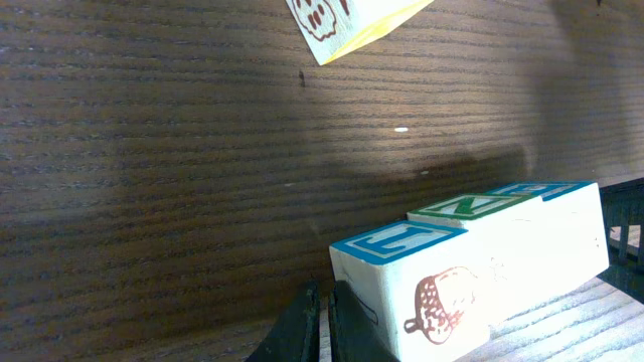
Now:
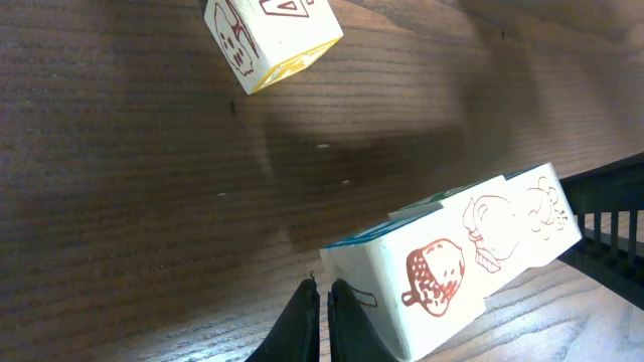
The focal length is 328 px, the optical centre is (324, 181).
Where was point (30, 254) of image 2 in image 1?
[74, 252]
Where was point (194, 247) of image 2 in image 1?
[258, 247]
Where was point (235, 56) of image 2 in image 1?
[311, 16]
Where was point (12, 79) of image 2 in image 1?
[52, 38]
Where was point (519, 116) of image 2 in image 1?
[611, 100]
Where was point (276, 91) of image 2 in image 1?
[350, 61]
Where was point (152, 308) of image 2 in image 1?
[210, 318]
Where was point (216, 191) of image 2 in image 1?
[283, 180]
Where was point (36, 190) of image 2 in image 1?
[80, 174]
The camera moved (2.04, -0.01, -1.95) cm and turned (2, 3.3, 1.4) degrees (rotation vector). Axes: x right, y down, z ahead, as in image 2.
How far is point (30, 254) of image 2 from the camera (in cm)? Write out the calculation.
Same point in image 1: (74, 252)
Lens distortion: small
Corrected for the turn = (74, 252) rotated by (-2, -3.3, -1.4) degrees = (42, 274)
Parallax in y = 274 - 254 = 20 px
Pixels from centre = 274 - 181 = 93 px
Depth = (focal length * move down - pixels from centre * move ahead) / parallax = (328 * (-0.01) - 93 * (-1.95)) / 20 = (-3.28 - (-181.35)) / 20 = 178.07 / 20 = 8.9 cm
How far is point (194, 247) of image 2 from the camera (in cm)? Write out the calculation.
Same point in image 1: (258, 247)
Lens distortion: small
Corrected for the turn = (258, 247) rotated by (-2, -3.3, -1.4) degrees = (239, 262)
Parallax in x = 239 - 194 = 45 px
Pixels from centre = 239 - 324 = -85 px
Depth = (focal length * move right - pixels from centre * move ahead) / parallax = (328 * 2.04 - (-85) * (-1.95)) / 45 = (669.12 - 165.75) / 45 = 503.37 / 45 = 11.2 cm
